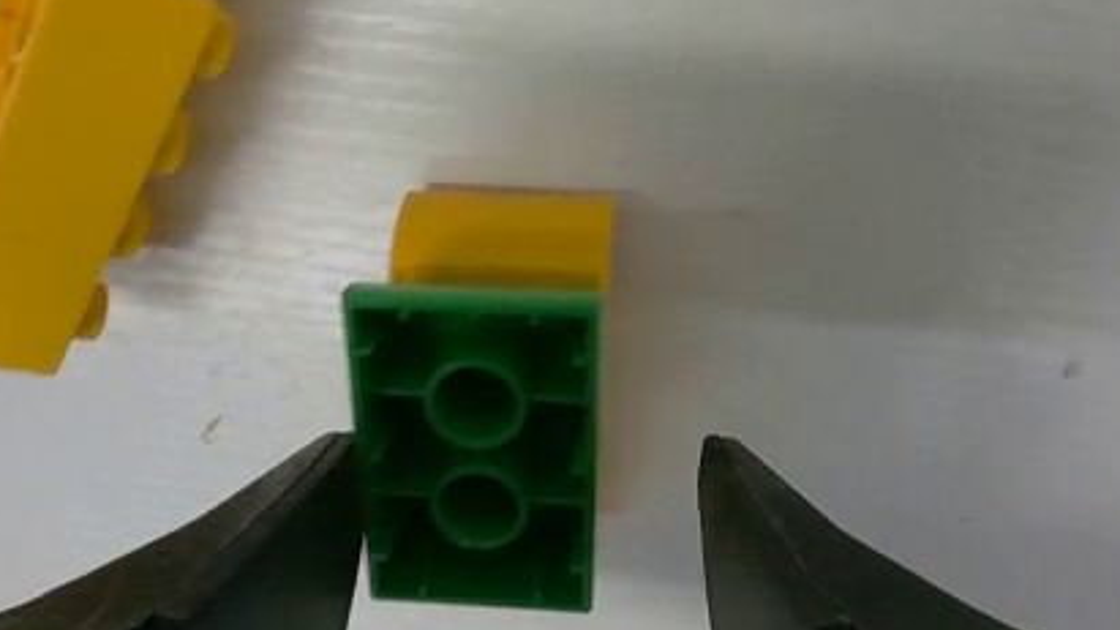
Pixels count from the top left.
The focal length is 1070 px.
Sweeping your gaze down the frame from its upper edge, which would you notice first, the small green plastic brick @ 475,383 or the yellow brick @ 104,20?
the yellow brick
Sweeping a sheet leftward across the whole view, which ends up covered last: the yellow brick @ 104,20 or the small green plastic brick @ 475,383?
the yellow brick
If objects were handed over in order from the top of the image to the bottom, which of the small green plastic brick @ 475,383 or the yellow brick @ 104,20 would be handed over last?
the small green plastic brick
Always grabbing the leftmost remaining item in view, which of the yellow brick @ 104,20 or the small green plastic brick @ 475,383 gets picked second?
the small green plastic brick
